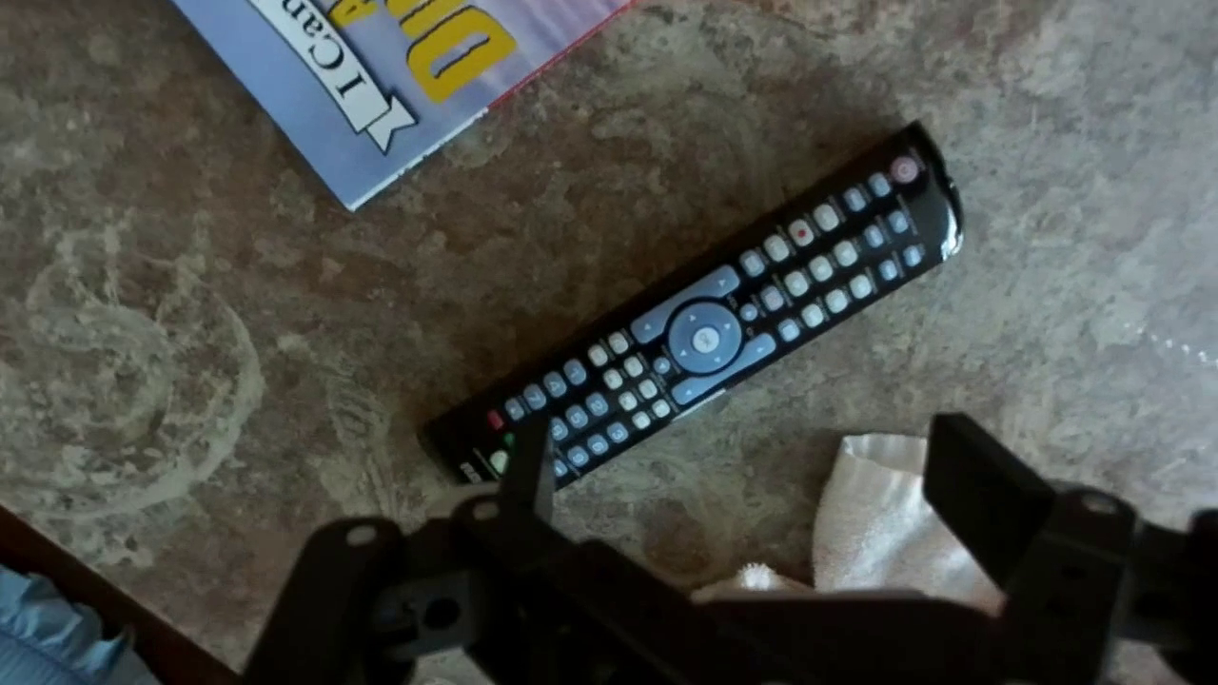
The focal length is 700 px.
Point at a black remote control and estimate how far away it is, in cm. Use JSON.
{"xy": [864, 231], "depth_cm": 22.8}
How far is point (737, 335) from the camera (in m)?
0.23
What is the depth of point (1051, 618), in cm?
8.2
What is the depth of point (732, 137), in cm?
24.6
